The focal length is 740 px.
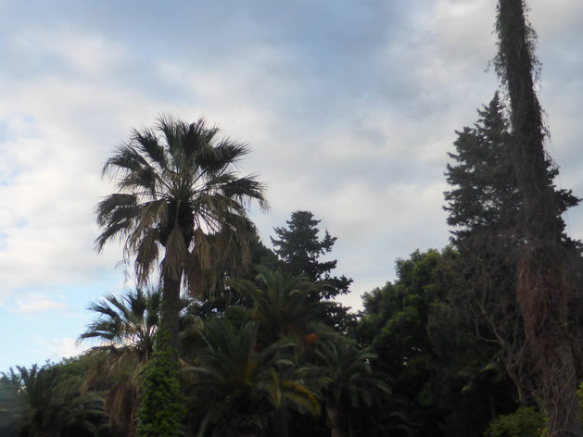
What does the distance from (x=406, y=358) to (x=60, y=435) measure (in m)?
19.5

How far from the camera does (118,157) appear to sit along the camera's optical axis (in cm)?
2033

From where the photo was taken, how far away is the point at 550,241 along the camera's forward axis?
9.05 m

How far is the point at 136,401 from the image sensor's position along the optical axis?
27564 millimetres

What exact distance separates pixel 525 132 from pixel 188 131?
41.3 feet

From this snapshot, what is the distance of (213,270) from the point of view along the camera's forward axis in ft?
65.1

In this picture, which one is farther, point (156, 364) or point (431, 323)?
point (431, 323)

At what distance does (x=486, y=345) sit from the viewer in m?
35.7

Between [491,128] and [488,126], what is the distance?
471mm

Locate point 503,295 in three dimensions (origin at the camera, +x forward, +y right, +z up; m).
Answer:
(30.88, 8.81, -3.22)

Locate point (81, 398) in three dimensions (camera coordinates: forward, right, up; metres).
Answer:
(32.29, -9.22, -7.90)

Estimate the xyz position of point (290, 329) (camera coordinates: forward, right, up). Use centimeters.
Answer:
(3419, -5, -512)

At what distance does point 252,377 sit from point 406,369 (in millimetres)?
17105

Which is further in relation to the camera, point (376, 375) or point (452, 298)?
point (376, 375)

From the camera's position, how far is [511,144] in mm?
9605

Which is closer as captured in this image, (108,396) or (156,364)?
(156,364)

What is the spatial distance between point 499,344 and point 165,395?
69.0ft

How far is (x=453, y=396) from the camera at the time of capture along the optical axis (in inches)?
1521

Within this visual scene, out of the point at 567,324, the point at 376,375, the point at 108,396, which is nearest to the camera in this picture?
the point at 567,324

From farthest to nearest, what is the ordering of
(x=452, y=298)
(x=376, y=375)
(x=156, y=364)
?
(x=376, y=375) → (x=452, y=298) → (x=156, y=364)

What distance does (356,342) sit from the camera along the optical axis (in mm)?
41885

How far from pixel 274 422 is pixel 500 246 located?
13.2 metres

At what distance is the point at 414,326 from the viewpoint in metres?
42.2
